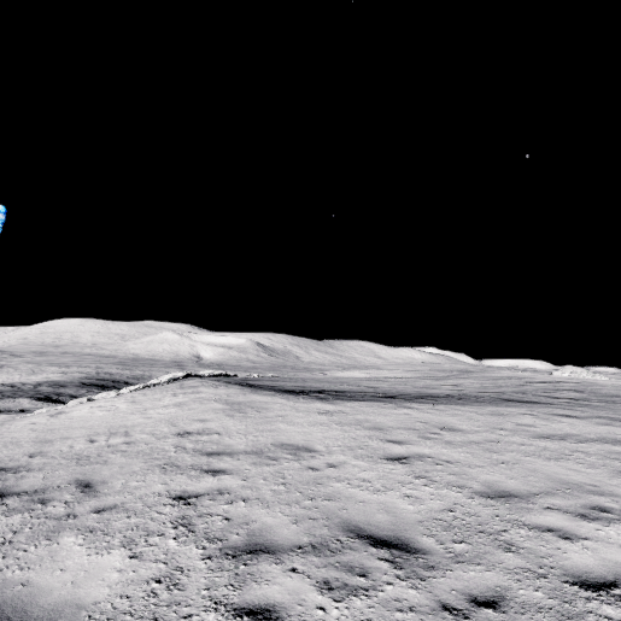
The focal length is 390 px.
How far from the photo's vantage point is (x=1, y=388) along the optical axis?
6391 centimetres

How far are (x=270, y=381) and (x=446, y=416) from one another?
48.2 ft

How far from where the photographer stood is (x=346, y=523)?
534 cm

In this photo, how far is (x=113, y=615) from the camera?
12.4 feet

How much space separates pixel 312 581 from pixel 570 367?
28.7 meters

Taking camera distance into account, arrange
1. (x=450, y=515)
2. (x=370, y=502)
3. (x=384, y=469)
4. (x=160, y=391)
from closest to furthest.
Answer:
(x=450, y=515) → (x=370, y=502) → (x=384, y=469) → (x=160, y=391)

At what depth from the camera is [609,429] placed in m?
9.84

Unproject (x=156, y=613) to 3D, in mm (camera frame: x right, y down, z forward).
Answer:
(-1570, 3118, 3760)

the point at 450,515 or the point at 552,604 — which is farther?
the point at 450,515

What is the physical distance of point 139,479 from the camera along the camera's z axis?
7434mm

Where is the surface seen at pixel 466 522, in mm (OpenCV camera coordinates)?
(2256, 3107, 5295)

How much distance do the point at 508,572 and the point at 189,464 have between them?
619 centimetres

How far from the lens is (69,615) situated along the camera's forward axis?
12.5 feet

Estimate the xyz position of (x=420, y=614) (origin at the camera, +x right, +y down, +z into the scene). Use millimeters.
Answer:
(1084, 3015, 3548)

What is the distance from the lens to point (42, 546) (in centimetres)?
522

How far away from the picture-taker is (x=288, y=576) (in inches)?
164

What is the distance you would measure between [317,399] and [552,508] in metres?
8.71

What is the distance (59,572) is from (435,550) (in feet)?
15.3

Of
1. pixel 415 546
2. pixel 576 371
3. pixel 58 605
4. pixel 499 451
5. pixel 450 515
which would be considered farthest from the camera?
pixel 576 371

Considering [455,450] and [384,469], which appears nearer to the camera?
[384,469]

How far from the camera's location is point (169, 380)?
25.0 meters

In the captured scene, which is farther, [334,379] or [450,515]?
[334,379]

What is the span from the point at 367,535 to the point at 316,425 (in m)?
5.50
